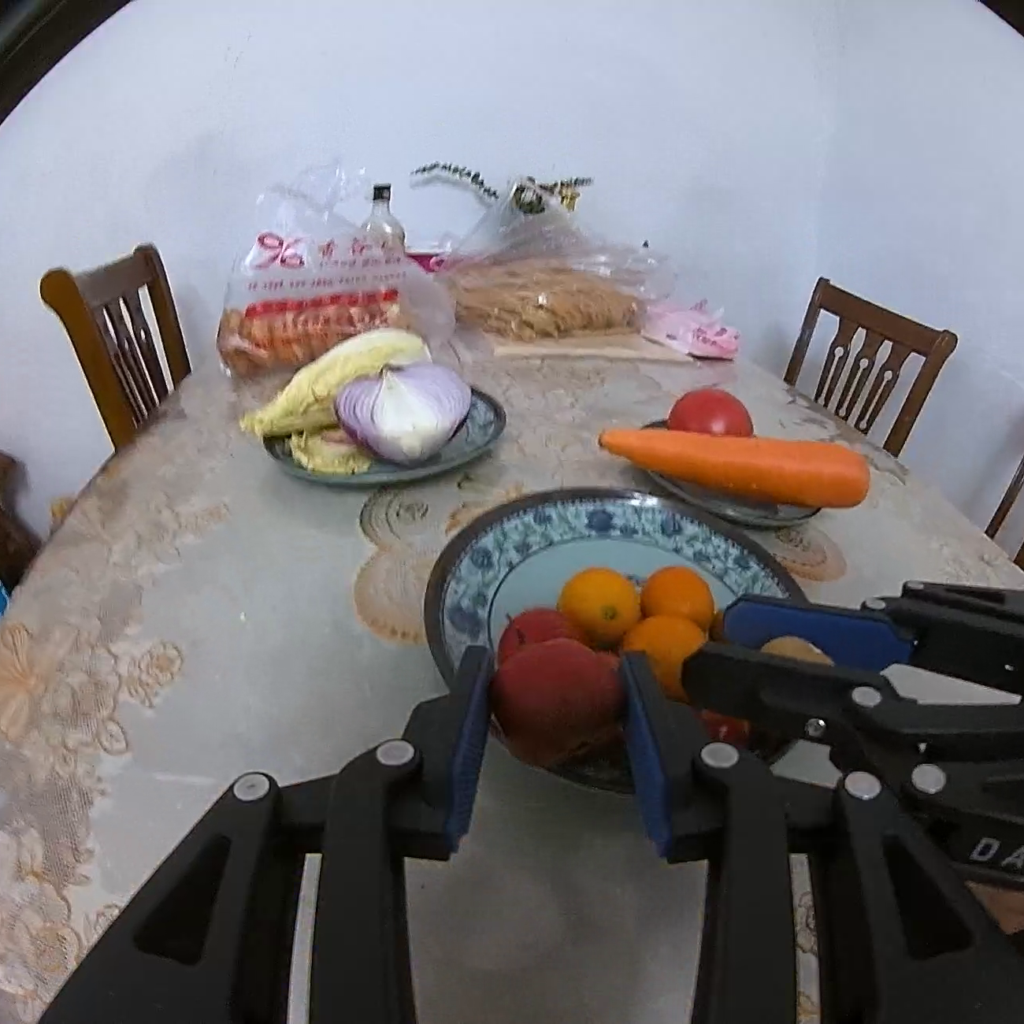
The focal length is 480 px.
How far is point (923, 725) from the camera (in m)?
0.07
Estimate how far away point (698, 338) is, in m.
0.61
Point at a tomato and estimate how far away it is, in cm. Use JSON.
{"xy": [709, 410], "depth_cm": 31.6}
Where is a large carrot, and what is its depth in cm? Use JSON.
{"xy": [737, 465], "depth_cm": 27.4}
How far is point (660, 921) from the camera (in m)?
0.11
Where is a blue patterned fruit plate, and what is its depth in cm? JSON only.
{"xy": [571, 519], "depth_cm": 25.9}
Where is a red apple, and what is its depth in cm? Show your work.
Location: (558, 700)
Endpoints: (497, 722), (621, 678)
Size in the image = sqrt((621 - 497)^2 + (722 - 678)^2) = 132 px
Real size: about 3.0 cm
Depth = focal length * real size / size in the image = 480 * 3.0 / 132 = 10.9 cm
